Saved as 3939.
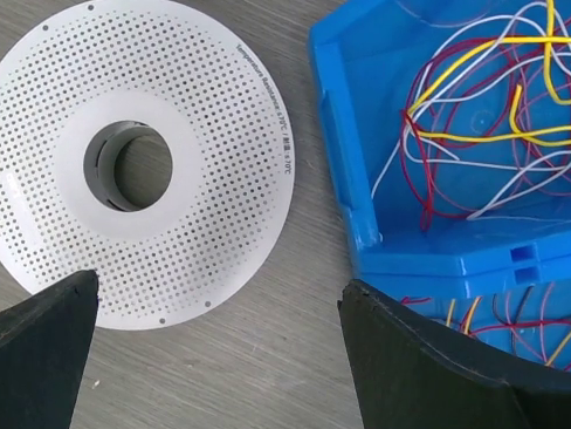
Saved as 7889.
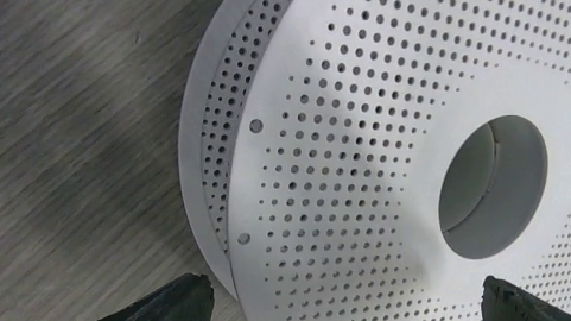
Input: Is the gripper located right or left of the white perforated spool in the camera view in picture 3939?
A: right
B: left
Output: A: right
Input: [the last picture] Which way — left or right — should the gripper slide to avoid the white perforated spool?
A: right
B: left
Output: B: left
